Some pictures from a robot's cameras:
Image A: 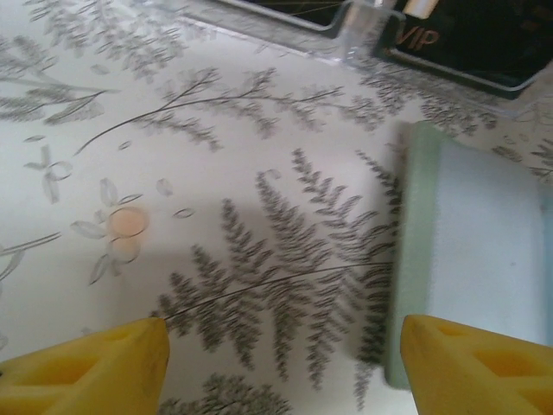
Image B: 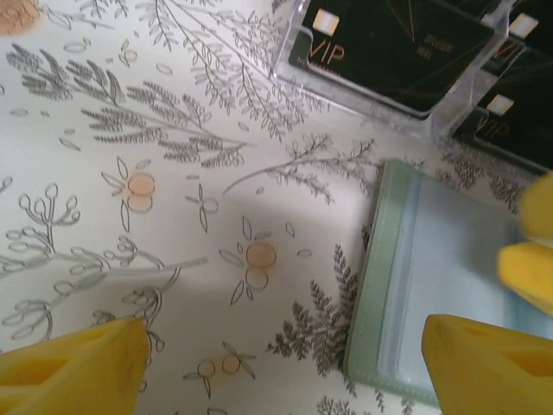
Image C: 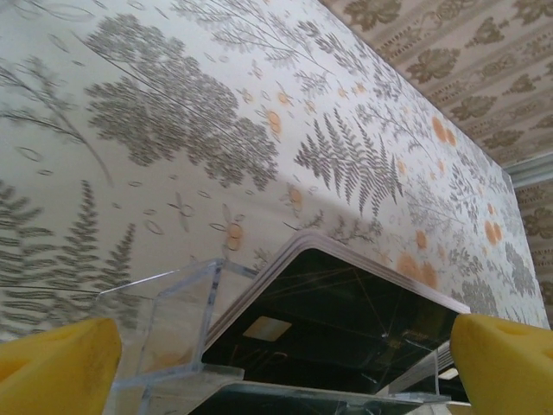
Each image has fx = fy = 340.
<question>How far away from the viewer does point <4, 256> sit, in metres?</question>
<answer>0.125 meters.</answer>
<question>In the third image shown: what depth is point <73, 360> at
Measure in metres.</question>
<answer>0.070 meters.</answer>
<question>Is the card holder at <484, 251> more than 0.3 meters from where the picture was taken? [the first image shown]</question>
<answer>No.</answer>
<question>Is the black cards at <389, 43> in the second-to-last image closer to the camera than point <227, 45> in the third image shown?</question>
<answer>Yes.</answer>
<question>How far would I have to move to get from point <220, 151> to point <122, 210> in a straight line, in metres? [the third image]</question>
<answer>0.071 meters.</answer>
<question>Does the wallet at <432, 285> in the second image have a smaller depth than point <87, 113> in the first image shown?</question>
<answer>No.</answer>
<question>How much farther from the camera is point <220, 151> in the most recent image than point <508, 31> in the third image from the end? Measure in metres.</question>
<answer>0.056 meters.</answer>
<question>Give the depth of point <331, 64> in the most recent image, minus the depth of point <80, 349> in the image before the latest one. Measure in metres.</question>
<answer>0.258 meters.</answer>
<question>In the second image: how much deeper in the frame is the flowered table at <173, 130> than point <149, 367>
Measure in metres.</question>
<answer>0.034 meters.</answer>
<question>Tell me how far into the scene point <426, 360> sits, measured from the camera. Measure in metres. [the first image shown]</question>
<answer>0.077 meters.</answer>
